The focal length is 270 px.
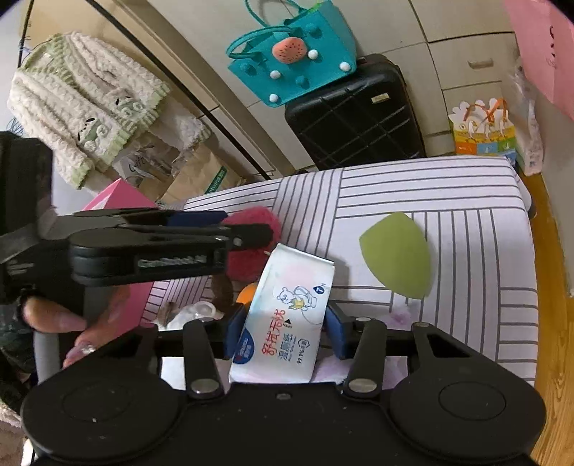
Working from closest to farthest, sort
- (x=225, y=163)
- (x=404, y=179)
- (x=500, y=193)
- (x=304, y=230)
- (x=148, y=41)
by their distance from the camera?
(x=500, y=193)
(x=404, y=179)
(x=304, y=230)
(x=148, y=41)
(x=225, y=163)

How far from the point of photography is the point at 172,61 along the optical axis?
0.819 meters

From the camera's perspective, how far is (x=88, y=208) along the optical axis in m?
0.379

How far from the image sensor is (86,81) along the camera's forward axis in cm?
64.2

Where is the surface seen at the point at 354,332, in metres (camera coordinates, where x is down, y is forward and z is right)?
(0.035, 0.103, 0.029)

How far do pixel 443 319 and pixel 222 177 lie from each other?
113.0 cm

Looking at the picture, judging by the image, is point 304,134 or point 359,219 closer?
point 359,219

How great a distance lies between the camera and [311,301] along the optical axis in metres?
0.147

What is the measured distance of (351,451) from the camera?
0.040 m

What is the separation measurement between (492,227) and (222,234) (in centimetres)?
16.9

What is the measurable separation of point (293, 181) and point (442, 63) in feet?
2.541

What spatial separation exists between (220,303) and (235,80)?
0.863 metres

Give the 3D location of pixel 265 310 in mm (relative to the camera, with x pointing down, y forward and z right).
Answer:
(34, 142, -9)

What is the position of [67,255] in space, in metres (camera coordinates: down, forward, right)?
(0.004, 0.094, -0.100)

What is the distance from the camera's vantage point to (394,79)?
51.9 centimetres

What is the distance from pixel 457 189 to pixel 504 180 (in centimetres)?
4.1

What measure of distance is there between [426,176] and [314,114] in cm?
55.4

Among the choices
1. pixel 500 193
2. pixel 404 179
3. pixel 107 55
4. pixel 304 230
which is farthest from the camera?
pixel 107 55

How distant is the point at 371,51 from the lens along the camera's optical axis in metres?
0.616

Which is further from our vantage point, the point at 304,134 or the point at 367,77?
the point at 304,134

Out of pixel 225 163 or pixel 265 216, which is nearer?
pixel 265 216

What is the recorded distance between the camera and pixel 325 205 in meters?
0.218

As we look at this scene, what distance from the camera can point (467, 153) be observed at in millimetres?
703
